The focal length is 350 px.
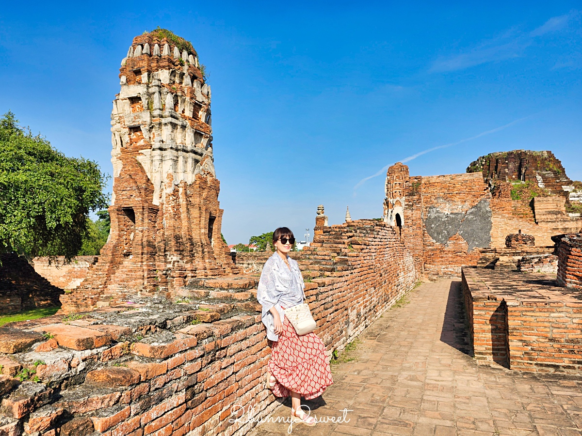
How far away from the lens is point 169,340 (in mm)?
2322

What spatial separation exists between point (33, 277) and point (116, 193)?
25.7ft

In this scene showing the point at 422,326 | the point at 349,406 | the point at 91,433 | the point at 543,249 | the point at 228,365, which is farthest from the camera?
the point at 543,249

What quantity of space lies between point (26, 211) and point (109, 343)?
10671 mm

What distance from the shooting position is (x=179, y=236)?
11.2 m

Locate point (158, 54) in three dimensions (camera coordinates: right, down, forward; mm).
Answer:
(-4437, -5512, 11758)

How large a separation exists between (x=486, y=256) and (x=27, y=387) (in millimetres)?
15054

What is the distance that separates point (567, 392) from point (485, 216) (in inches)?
631

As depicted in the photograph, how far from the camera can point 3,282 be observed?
14.4 m

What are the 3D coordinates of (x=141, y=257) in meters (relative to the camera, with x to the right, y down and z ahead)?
(-4.44, 1.19, 10.43)

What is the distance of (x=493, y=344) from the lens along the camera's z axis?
4633mm

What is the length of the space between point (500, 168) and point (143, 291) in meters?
23.4

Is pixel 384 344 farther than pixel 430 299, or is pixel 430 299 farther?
pixel 430 299

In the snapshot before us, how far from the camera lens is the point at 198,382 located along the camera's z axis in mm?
2406

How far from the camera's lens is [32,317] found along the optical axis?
1276cm

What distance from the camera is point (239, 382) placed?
2.86 m

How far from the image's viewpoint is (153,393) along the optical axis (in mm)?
2053

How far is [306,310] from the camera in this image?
3.07 meters

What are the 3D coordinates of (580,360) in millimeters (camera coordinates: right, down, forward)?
(3372, 1659, 4082)

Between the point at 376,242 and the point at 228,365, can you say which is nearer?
the point at 228,365

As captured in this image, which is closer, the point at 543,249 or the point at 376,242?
the point at 376,242

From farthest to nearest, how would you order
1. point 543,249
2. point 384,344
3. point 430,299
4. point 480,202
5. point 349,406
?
point 480,202 → point 543,249 → point 430,299 → point 384,344 → point 349,406

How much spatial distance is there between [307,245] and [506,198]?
52.1 feet
